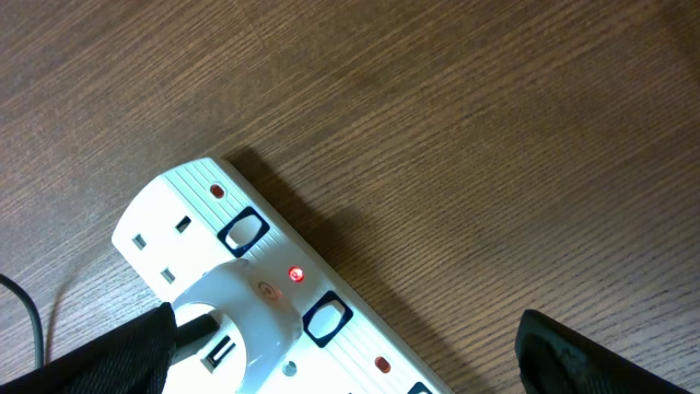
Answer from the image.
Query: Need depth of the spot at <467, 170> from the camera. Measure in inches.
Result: Around 6.5 inches
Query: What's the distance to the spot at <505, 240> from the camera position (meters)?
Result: Around 0.162 meters
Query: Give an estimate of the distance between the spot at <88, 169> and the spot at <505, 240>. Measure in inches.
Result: Around 9.0 inches
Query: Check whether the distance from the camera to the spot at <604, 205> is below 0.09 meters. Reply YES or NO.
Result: NO
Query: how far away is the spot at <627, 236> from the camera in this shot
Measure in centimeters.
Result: Around 15.3 centimeters
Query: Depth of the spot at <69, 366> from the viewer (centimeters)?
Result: Around 6.2 centimeters
